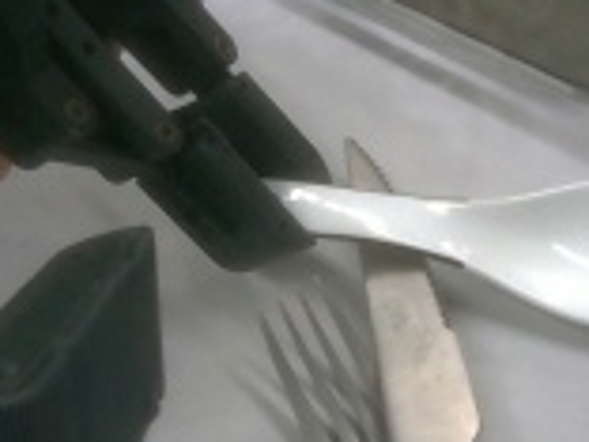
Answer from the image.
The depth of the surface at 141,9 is 7.9 in.
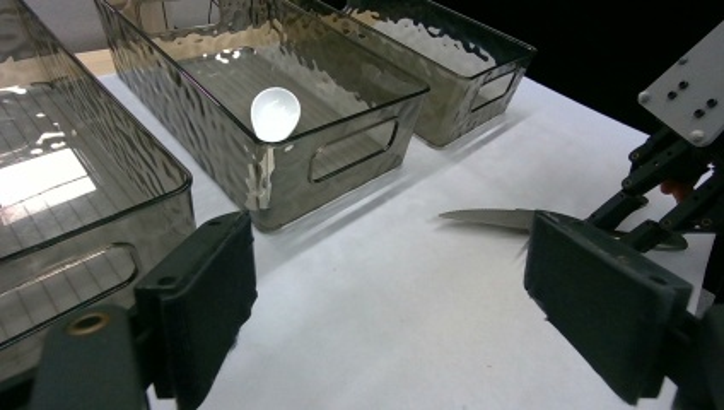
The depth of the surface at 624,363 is 2.7 in.
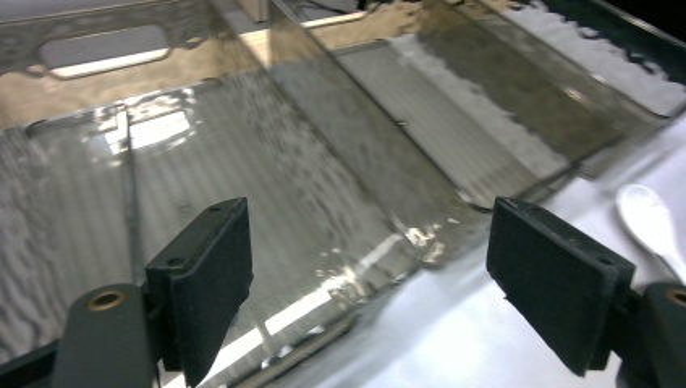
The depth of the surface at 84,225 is 8.6 in.
